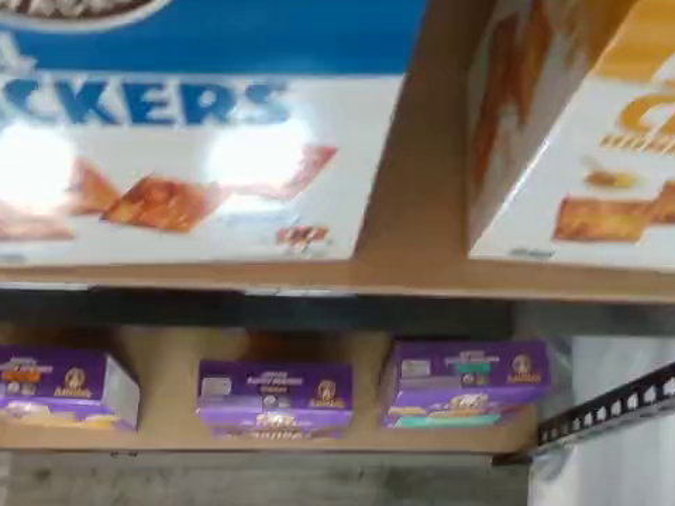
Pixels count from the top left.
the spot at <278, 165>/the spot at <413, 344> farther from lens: The spot at <413, 344>.
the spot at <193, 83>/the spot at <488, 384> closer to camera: The spot at <193, 83>.
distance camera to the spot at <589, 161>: 23.2 cm.
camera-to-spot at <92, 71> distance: 18.6 cm.
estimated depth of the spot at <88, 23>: 17.0 cm.
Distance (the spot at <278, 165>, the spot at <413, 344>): 56.3 cm.
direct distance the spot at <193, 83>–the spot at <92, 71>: 2.2 cm.
